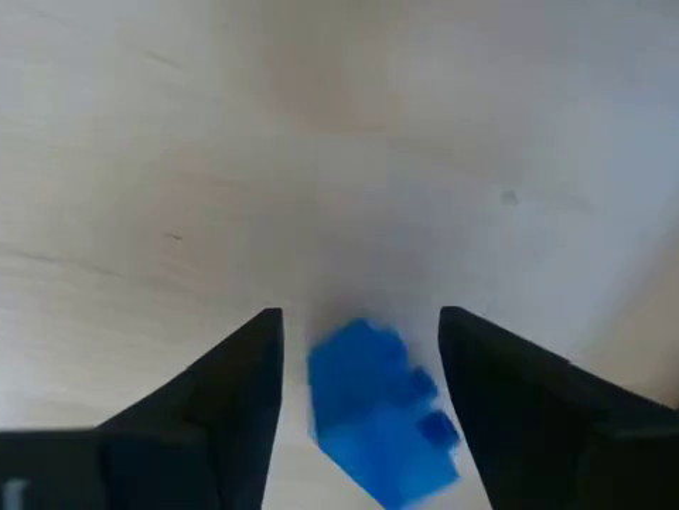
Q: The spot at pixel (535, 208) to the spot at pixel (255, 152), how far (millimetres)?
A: About 79 millimetres apart.
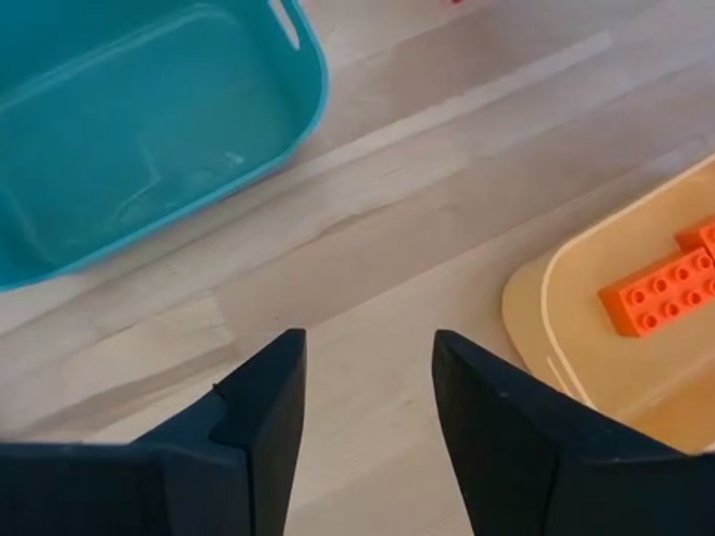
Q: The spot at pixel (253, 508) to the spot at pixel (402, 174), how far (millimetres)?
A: About 275 millimetres apart.
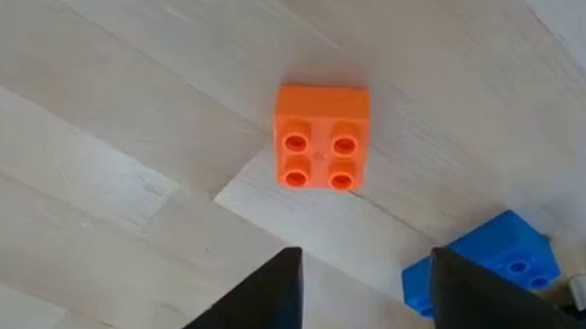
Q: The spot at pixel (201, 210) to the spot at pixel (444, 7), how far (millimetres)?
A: About 138 millimetres apart.
